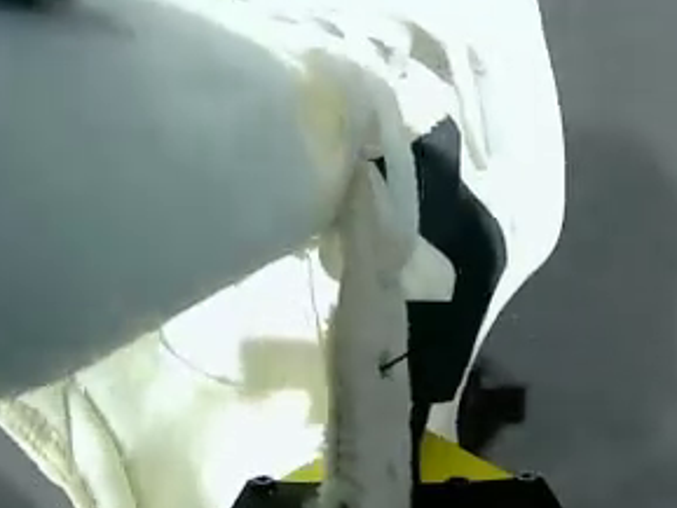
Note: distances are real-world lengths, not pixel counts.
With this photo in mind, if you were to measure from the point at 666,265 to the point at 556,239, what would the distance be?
5.7 cm

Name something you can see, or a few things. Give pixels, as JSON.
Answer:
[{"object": "white sneaker", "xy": [338, 179]}]

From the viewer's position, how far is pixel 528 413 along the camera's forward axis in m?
0.20

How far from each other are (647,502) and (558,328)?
10.8 centimetres

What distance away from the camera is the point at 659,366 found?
18.9 cm

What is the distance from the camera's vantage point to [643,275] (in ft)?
0.63

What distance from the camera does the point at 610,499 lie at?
0.19 meters

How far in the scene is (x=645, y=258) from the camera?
19.1 cm

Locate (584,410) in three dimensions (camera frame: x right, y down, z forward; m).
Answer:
(0.108, 0.071, 0.194)

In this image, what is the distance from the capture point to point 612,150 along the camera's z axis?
19.3 cm

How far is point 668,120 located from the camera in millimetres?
189

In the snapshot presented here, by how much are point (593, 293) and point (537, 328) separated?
0.03 m

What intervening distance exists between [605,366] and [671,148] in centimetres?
10.6

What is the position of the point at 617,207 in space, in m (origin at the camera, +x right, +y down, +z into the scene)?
(0.122, -0.021, 0.193)

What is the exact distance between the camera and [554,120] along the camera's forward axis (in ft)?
0.64
